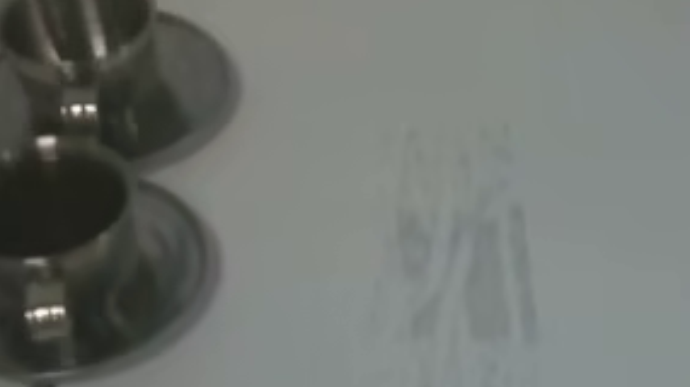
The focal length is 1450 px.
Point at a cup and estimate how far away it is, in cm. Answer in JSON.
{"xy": [44, 206], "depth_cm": 47.0}
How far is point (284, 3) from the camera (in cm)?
59.8
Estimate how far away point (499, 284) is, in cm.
49.8
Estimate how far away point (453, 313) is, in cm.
48.9
